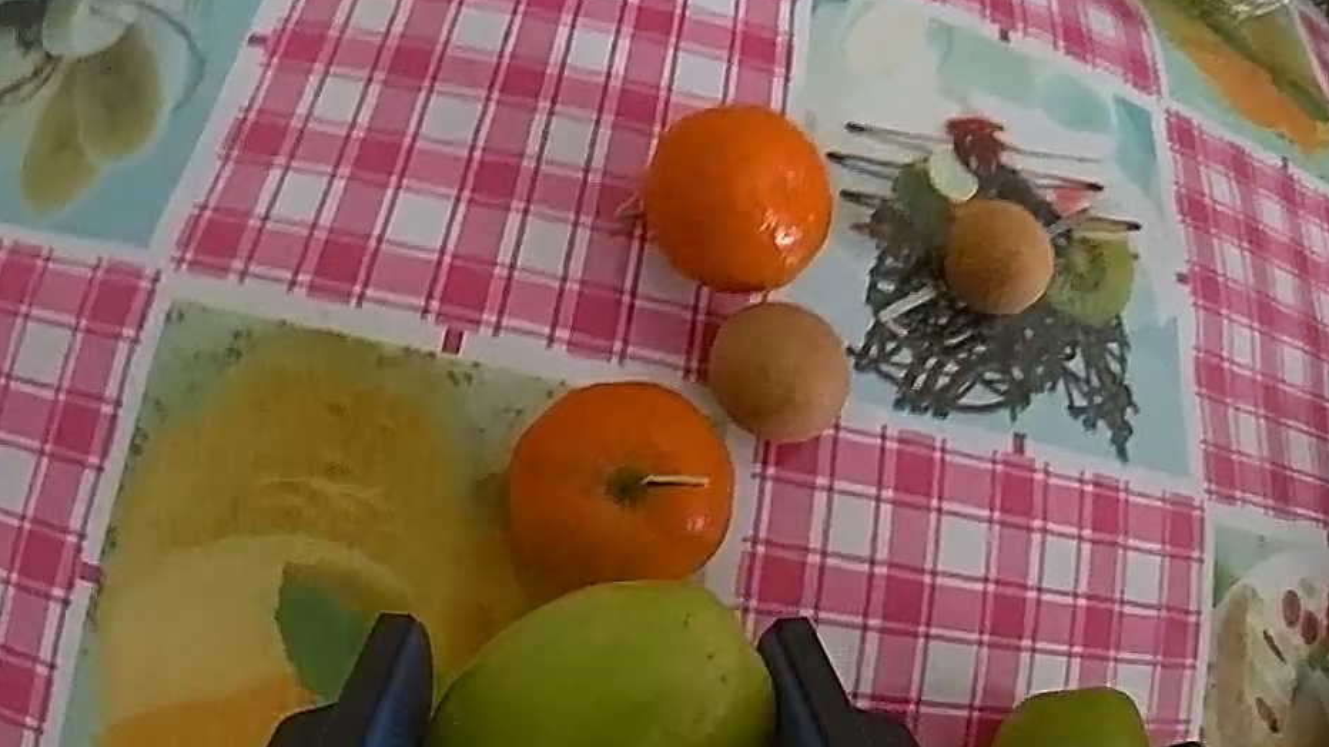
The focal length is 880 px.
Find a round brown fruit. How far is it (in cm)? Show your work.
Position in the image: (777, 362)
Endpoints: (715, 340), (843, 404)
Apparent size = √((843 − 715)² + (404 − 340)²) = 143 px
Physical size ≈ 2.7 cm
Distance from the camera = focal length × physical size / apparent size = 880 × 2.7 / 143 = 16.6 cm
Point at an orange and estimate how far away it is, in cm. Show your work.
Position in the image: (737, 183)
Endpoints: (737, 106), (737, 291)
Apparent size = 291 − 106 = 185 px
Physical size ≈ 3.5 cm
Distance from the camera = focal length × physical size / apparent size = 880 × 3.5 / 185 = 16.6 cm
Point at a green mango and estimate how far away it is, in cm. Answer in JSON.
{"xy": [603, 736], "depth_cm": 9.8}
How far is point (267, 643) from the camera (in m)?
0.15
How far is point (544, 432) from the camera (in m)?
0.14
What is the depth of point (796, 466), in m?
0.17
